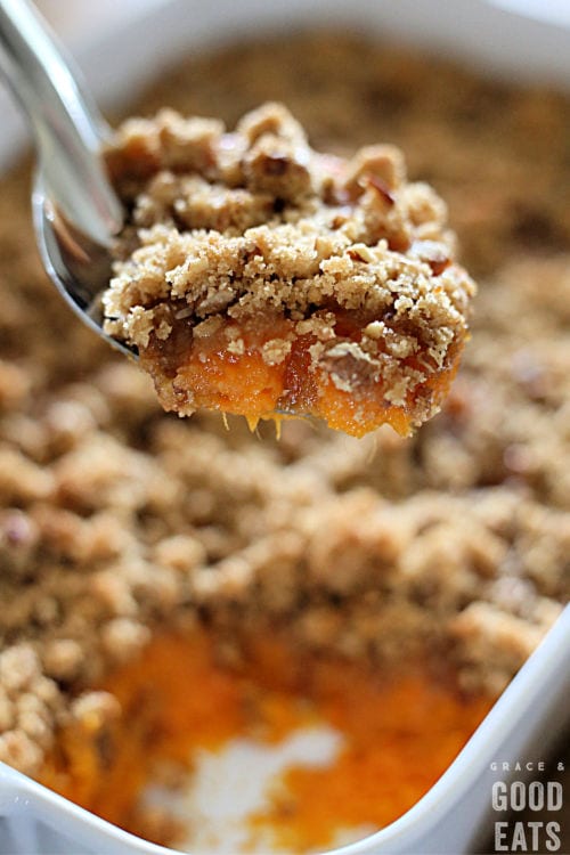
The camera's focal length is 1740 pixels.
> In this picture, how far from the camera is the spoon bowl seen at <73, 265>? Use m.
0.319
